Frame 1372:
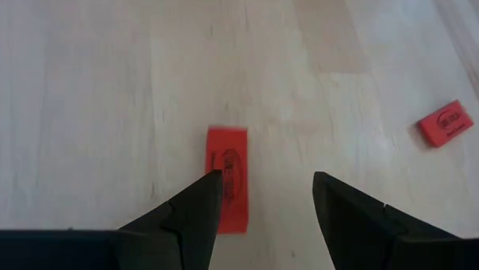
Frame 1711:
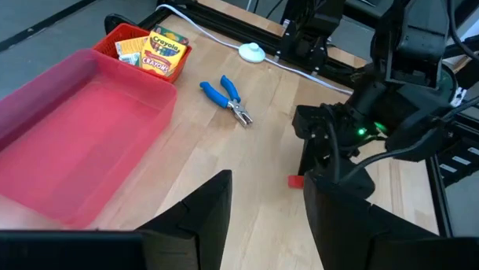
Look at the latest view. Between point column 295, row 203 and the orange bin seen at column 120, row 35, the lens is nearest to point column 295, row 203.
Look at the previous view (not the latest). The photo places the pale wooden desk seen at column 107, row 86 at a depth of 127 mm.
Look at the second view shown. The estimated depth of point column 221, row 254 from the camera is 85 mm.
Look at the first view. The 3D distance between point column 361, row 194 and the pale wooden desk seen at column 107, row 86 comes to 123 mm.
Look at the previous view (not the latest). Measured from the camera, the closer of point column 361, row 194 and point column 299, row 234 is point column 361, row 194.
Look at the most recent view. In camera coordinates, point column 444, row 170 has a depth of 748 mm.
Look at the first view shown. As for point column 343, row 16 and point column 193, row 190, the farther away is point column 343, row 16.
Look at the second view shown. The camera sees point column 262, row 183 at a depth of 441 mm.
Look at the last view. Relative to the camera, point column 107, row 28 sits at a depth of 569 mm.
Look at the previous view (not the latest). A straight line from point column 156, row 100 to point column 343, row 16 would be 151 mm long.
